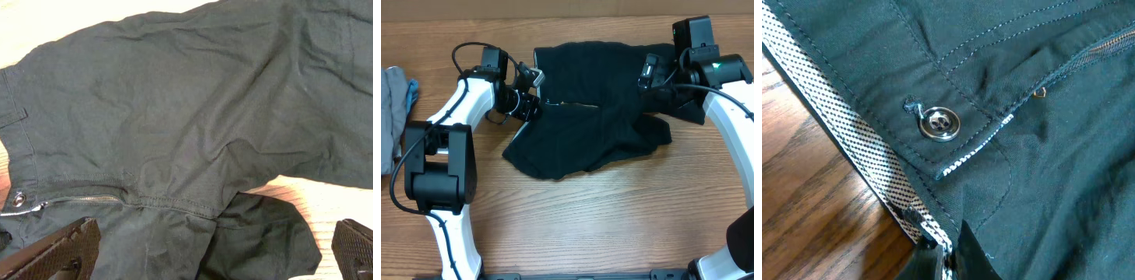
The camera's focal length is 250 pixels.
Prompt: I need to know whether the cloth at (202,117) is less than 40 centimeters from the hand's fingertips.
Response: Yes.

